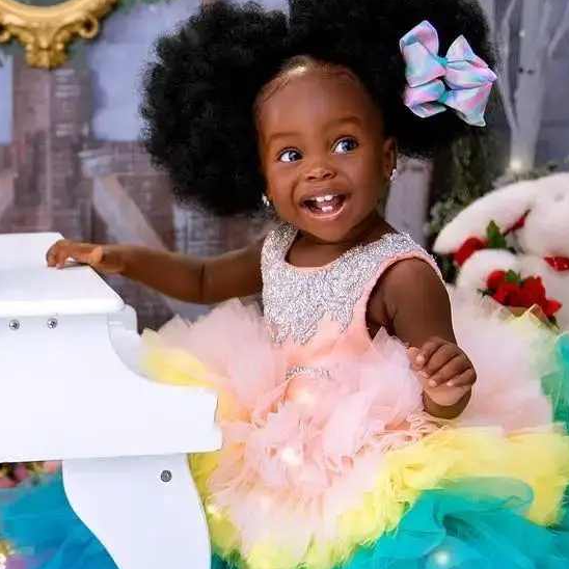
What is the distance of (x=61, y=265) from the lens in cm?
220

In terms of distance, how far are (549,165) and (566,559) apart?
5.82 feet

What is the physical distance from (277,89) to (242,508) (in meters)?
0.74

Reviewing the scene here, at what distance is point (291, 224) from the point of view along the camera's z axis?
229cm

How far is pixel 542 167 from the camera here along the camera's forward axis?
11.1 ft

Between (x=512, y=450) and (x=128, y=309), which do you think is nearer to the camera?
(x=512, y=450)

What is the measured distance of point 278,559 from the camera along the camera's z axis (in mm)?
1807

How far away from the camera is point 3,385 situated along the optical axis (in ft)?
5.66

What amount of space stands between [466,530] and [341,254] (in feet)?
1.87

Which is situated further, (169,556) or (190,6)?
(190,6)

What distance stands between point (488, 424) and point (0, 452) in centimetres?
78

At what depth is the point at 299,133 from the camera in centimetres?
208

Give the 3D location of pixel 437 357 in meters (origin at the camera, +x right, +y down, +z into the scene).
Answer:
(0.23, 0.11, 1.82)

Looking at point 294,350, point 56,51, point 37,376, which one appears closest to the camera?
point 37,376

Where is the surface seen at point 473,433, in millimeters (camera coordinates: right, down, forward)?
(289, 229, 1873)

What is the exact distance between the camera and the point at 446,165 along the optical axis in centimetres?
346

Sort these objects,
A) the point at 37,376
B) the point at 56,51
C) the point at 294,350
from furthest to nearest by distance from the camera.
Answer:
the point at 56,51 > the point at 294,350 > the point at 37,376

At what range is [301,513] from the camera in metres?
1.83

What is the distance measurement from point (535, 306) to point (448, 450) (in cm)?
85

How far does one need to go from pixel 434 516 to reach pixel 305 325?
1.56 ft

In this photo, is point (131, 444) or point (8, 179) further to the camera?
point (8, 179)

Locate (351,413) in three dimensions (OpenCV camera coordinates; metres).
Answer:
(0.10, 0.20, 1.88)

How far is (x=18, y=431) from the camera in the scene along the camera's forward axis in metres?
1.73
